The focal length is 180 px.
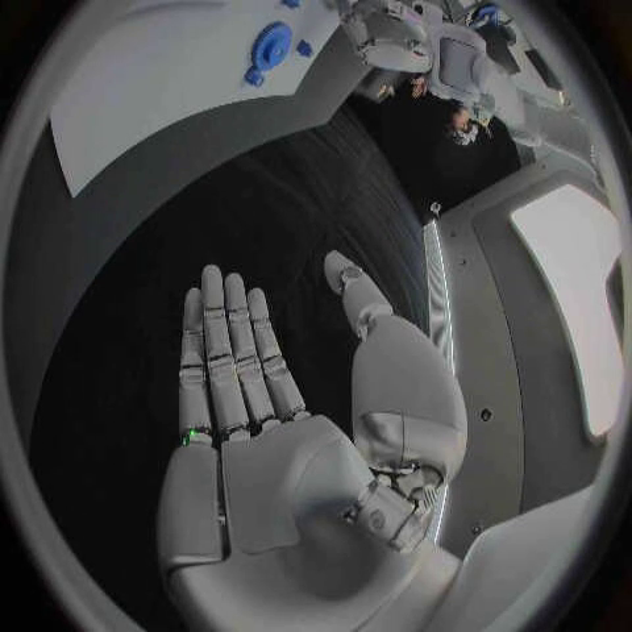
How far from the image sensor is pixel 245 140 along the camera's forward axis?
284 millimetres

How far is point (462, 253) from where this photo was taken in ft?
5.352

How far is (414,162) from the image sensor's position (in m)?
1.903

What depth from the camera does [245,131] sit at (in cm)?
25.9

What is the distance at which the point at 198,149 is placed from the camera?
193 mm

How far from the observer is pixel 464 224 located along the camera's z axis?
68.09 inches

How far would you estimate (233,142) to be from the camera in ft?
0.848

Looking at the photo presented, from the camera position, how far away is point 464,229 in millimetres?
1711

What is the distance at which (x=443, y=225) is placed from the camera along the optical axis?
6.973ft
